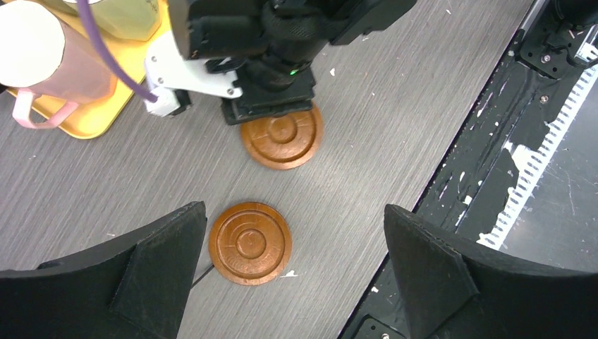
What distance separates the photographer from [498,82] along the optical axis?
1.393 ft

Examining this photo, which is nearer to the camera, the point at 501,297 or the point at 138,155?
the point at 501,297

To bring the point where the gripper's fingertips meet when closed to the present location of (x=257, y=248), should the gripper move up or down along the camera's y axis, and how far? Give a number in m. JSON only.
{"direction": "down", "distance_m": 0.084}

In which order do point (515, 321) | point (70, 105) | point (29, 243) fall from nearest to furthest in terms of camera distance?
point (515, 321) → point (70, 105) → point (29, 243)

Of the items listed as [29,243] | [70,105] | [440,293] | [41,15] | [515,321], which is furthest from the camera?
[29,243]

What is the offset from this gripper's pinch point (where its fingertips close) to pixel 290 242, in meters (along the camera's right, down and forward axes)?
(-0.008, 0.077, 0.258)

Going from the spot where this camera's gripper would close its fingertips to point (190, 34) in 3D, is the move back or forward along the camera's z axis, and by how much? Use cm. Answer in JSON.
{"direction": "forward", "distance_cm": 2.4}

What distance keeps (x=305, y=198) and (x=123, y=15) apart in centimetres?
30.6

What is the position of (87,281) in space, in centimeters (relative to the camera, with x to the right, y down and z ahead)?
(-4.6, 2.4, 6.6)

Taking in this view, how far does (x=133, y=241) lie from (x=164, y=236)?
0.013 m

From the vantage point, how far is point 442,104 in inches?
16.62

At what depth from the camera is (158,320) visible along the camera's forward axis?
0.099 meters

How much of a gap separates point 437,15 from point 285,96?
11.03 inches

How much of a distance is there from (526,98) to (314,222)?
1.133 ft

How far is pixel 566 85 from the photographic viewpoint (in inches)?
16.71

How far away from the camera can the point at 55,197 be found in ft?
1.322

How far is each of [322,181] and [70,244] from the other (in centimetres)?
34.8

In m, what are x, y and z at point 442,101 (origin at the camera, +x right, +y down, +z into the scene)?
(0.200, -0.098, 0.422)

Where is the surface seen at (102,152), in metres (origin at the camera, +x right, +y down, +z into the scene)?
(-0.263, -0.026, 0.406)

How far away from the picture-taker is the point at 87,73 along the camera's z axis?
338mm

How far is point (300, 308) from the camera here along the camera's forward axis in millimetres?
414

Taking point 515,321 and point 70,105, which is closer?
point 515,321

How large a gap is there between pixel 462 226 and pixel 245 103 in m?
0.338

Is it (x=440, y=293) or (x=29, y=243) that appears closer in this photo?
(x=440, y=293)

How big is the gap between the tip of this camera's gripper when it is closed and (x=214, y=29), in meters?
0.115

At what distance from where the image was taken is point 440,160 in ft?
1.382

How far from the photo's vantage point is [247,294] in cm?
41.1
